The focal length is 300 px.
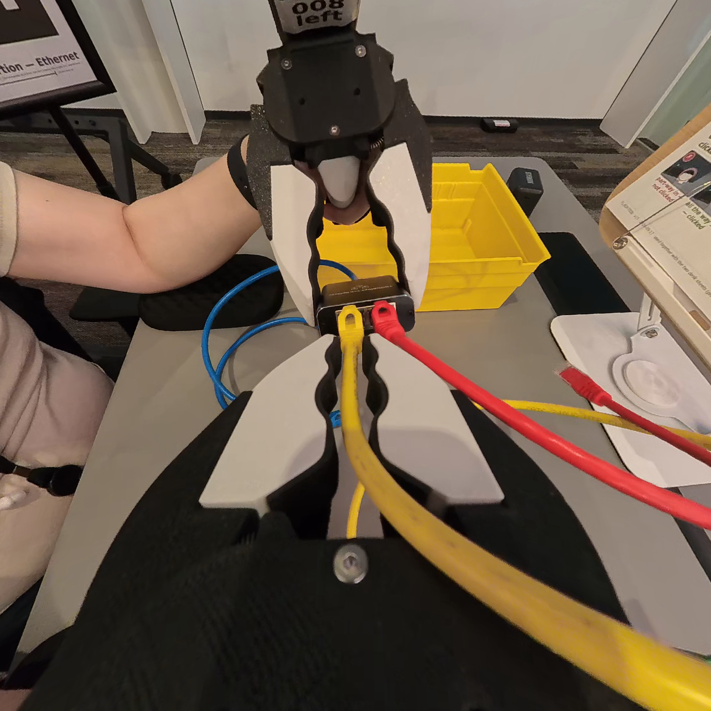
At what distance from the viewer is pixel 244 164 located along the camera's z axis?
256 mm

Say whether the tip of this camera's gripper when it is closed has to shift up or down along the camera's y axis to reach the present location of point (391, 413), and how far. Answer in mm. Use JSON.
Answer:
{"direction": "down", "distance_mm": 23}

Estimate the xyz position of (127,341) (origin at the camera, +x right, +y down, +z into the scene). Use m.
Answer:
(-0.953, -0.058, 1.247)

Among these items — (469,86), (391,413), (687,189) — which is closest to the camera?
(391,413)

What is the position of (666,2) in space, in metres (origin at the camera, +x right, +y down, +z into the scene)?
(2.149, -2.435, 2.060)

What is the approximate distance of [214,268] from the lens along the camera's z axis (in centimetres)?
36.9

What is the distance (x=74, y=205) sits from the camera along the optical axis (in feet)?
0.972

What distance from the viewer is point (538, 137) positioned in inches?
97.89

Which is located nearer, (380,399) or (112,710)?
(112,710)

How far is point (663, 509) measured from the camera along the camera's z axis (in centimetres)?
7.3

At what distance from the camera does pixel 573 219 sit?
0.558m

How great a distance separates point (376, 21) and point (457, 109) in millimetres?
862

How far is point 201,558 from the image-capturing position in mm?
54

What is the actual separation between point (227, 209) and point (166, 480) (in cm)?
30.7

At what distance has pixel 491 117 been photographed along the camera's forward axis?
2530 mm

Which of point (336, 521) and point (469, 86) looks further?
point (469, 86)

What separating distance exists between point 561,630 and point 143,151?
204.9cm

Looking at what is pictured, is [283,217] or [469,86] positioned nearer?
[283,217]

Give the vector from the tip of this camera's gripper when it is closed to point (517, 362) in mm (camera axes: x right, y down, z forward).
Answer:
(210, 16, 239)

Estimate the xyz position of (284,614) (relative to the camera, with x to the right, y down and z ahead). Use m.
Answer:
(-0.011, 0.039, 0.044)

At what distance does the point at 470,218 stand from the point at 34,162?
2872 millimetres

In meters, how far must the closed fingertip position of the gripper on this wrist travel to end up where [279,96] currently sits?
0.140

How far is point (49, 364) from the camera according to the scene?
367mm

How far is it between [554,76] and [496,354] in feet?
10.607

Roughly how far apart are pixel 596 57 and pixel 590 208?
1.391 m

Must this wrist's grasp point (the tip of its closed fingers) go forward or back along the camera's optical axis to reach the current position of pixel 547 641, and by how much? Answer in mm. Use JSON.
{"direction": "back", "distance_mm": 103}

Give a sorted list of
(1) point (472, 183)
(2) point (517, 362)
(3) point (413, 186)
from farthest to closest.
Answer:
(1) point (472, 183) → (2) point (517, 362) → (3) point (413, 186)
